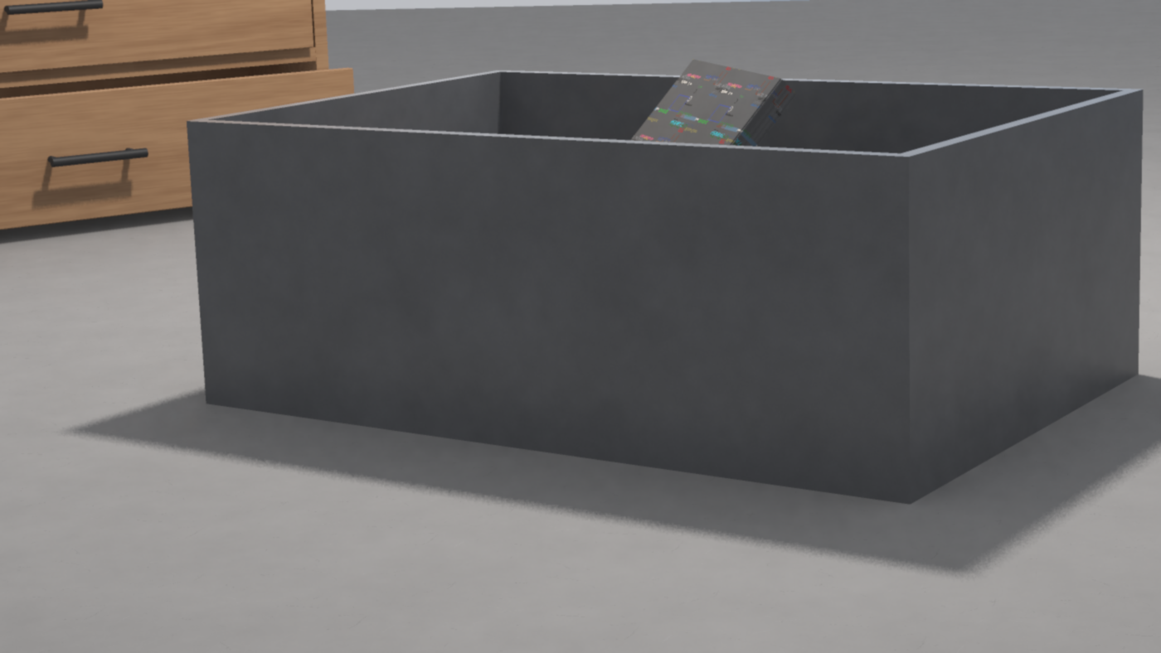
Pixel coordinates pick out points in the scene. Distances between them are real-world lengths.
range the spot at pixel (881, 394) to the spot at pixel (49, 102) ... 1.40 m
measured distance the spot at pixel (1068, 595) to the spot at pixel (355, 330) ... 0.61 m
Euclidean distance the spot at pixel (1054, 360) to the spot at pixel (517, 153) ... 0.41 m
the spot at pixel (444, 347) depth value ... 1.60 m
the spot at pixel (49, 102) distance to camera ... 2.54 m
the spot at pixel (1068, 595) z distance from camera ... 1.24 m
camera range to the spot at pixel (1054, 360) ... 1.60 m
